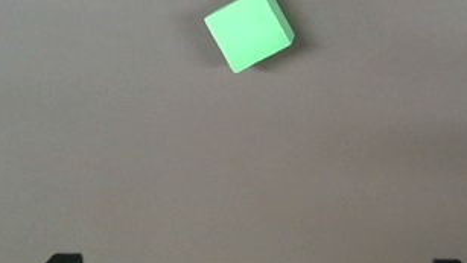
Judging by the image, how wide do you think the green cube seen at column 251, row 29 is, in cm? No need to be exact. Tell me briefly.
The real width of the green cube seen at column 251, row 29 is roughly 7 centimetres.
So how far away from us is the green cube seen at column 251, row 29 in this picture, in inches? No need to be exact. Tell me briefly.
The green cube seen at column 251, row 29 lies at roughly 21 inches from the camera.
